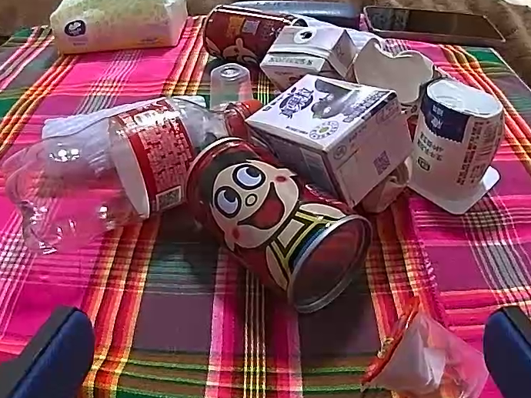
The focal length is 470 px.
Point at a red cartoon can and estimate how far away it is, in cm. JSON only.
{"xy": [281, 225], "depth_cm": 19.3}
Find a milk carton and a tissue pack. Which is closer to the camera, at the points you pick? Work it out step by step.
Milk carton: pixel (335, 129), depth ≈ 20.8 cm
Tissue pack: pixel (118, 9), depth ≈ 43.3 cm
Depths: 20.8 < 43.3
Closer: milk carton
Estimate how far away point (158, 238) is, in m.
0.248
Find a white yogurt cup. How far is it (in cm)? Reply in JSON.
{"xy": [455, 134], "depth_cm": 25.0}
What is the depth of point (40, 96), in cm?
38.0
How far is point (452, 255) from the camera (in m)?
0.237
